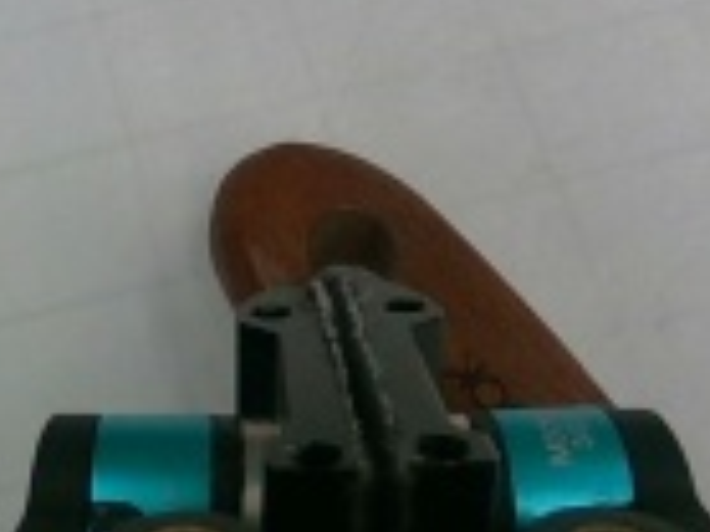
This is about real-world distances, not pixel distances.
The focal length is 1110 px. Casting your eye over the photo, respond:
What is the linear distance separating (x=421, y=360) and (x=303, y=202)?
29 mm

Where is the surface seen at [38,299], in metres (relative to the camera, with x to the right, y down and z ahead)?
(-0.037, 0.004, 0.127)

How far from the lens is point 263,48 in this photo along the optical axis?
143mm

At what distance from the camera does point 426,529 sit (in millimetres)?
69

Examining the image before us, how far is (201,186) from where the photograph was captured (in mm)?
134

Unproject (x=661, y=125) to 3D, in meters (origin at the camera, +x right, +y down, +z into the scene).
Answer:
(0.036, -0.017, 0.140)

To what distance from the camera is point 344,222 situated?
109mm

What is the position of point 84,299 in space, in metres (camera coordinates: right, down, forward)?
(-0.032, 0.004, 0.127)

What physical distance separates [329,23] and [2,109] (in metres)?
0.043

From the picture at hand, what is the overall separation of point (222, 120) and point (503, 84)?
3.5 cm

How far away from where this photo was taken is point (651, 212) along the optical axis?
13.5cm

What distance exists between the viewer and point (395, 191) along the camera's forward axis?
11.2 cm

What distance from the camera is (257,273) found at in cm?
10.7

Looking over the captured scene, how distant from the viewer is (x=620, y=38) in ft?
0.477

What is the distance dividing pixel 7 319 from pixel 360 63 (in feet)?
0.177

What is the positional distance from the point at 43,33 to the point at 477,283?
0.071 m

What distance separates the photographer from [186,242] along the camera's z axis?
0.429ft
